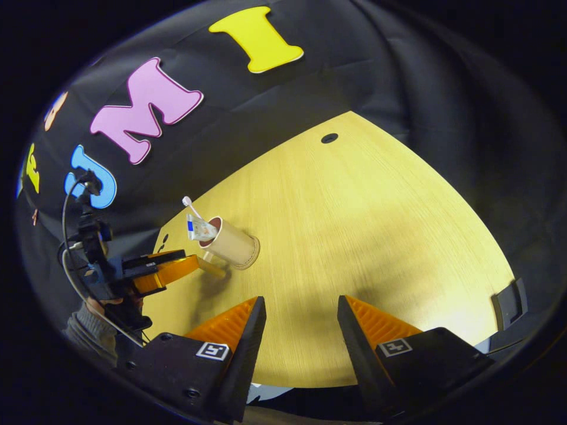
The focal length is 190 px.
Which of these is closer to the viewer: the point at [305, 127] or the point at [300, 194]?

The point at [300, 194].

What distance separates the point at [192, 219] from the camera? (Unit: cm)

30 centimetres.

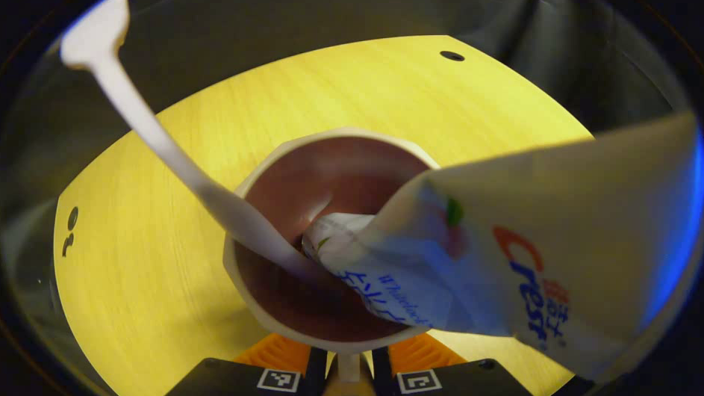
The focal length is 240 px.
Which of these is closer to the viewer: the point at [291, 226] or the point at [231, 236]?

The point at [231, 236].

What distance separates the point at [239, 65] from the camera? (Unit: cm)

33 centimetres.

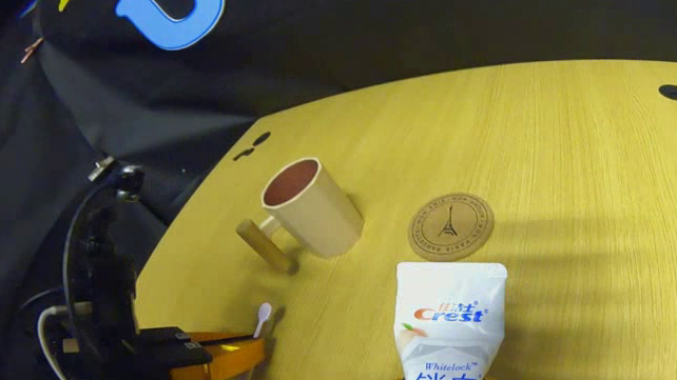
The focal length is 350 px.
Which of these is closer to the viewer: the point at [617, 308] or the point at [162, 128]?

The point at [617, 308].

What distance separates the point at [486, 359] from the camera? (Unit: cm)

10 centimetres.

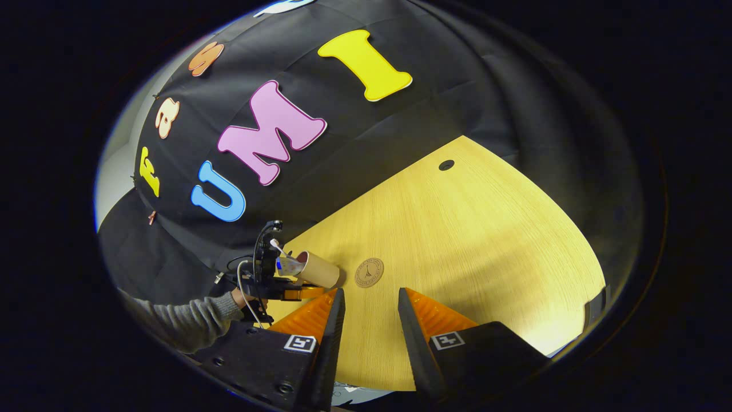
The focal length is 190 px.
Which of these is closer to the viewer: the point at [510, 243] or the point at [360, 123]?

The point at [510, 243].

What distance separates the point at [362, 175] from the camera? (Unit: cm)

67 centimetres.

